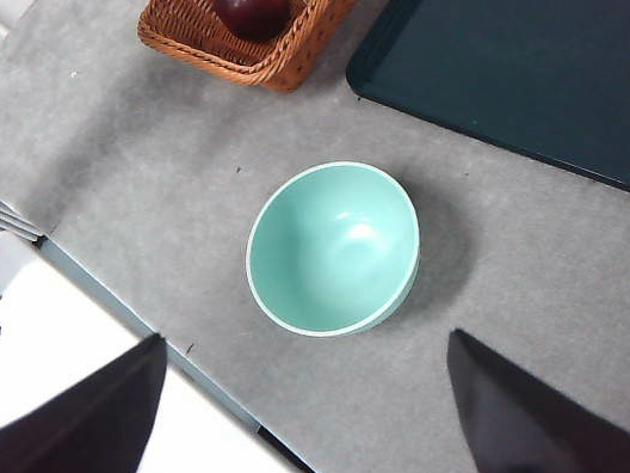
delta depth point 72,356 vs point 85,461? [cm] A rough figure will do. 38 centimeters farther.
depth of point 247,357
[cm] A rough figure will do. Depth: 40 centimeters.
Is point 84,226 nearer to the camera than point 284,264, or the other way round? Going with point 284,264.
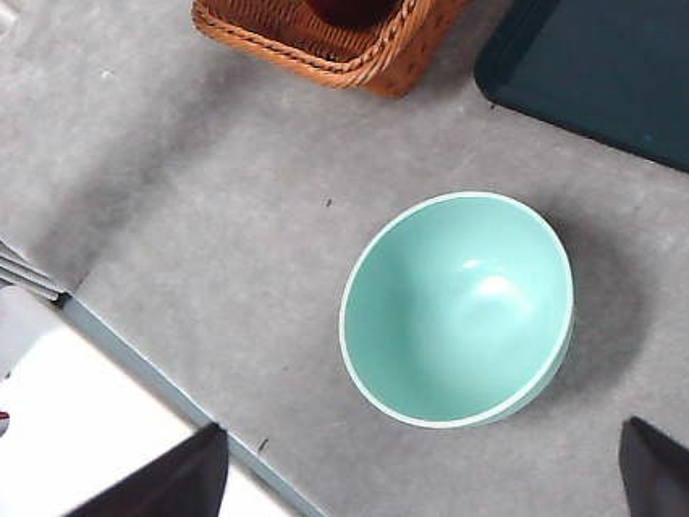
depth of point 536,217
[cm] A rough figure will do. Depth: 34 centimeters.
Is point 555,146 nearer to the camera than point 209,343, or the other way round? Going with point 555,146.
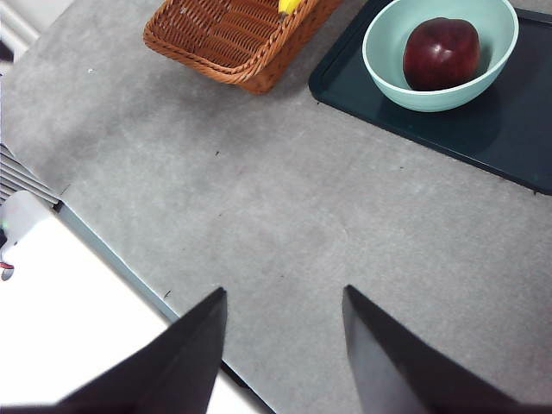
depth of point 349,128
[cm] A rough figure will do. Depth: 38 centimeters.
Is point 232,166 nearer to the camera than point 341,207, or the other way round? Going with point 341,207.
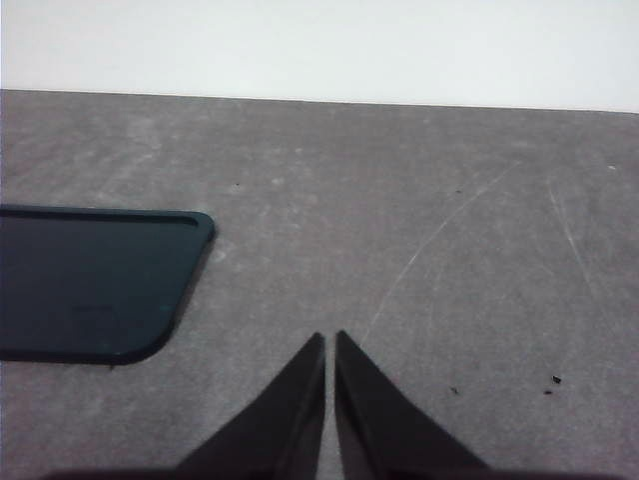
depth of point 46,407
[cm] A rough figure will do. Depth: 24 centimeters.
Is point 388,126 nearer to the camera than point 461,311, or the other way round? Going with point 461,311.
